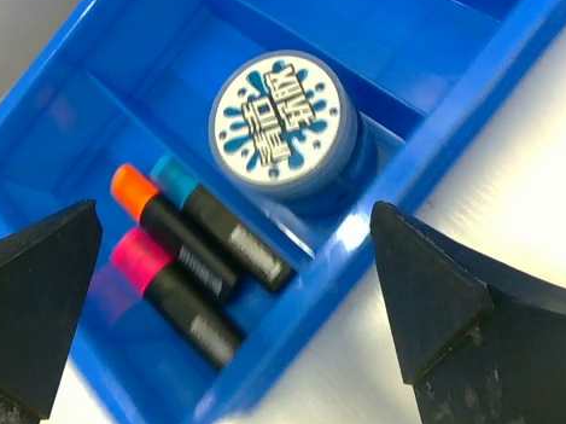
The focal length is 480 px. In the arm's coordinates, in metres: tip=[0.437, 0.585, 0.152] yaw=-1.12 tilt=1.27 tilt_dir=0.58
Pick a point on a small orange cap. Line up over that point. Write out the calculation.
Small orange cap: pixel (133, 189)
Where the gripper would land: (325, 265)
Offset right in the picture ≈ -0.107 m
Offset up in the picture ≈ 0.046 m
Picture right, in the arm's axes = (cos(yaw), sin(yaw)) = (cos(-1.12), sin(-1.12)) = (0.436, -0.900)
Picture up, in the arm's axes = (-sin(yaw), cos(yaw)) = (0.900, 0.436)
Move = offset right * picture right + offset up * picture up = -0.107 * (0.436, -0.900) + 0.046 * (0.900, 0.436) = (-0.005, 0.116) m
Goal = tip + move = (0.437, 0.585) + (-0.005, 0.116) = (0.432, 0.701) m
Length of the move = sqrt((-0.005)^2 + 0.116^2) = 0.116 m
Already lined up (within 0.02 m)? 0.116 >= 0.02, so no
